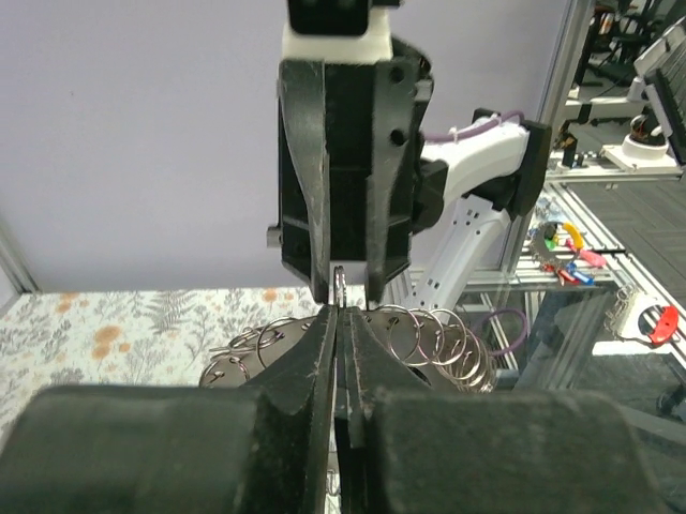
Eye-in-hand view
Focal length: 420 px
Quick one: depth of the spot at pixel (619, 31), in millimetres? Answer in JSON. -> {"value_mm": 4793}
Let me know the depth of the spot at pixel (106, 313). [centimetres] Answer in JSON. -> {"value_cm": 79.9}
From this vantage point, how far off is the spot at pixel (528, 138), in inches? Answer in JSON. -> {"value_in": 18.7}
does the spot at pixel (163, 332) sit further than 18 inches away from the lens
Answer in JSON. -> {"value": true}
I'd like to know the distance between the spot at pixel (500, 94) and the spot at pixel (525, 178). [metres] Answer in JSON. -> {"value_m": 0.251}
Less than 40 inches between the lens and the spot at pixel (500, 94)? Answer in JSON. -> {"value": true}
